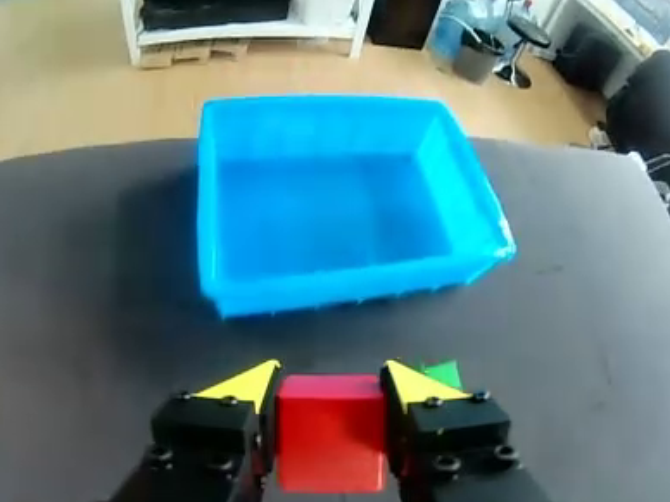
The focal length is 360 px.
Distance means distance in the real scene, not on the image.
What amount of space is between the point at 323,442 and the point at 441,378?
0.169 metres

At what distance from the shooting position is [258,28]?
1407 mm

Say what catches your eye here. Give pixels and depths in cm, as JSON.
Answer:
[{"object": "red cube", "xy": [330, 432], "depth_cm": 9.7}, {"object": "blue box", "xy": [341, 207], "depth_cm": 32.5}]

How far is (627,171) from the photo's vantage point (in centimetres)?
48.6

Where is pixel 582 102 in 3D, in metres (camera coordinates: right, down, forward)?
(1.814, -1.047, 2.032)

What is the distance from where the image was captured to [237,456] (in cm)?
7.0

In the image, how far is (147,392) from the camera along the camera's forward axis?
22.7 centimetres

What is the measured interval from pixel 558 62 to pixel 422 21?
4.222 ft

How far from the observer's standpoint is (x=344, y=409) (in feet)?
0.323

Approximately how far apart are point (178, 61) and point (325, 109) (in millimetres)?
1532

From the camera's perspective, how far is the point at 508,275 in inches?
12.97

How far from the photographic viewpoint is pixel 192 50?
1406mm

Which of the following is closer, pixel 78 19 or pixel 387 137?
pixel 387 137

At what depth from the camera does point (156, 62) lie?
137.8 cm

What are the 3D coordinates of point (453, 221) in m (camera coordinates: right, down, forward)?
(0.109, -0.026, 0.323)

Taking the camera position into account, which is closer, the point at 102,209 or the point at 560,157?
the point at 102,209

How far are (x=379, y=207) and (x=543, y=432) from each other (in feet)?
0.864

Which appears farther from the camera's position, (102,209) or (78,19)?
(78,19)
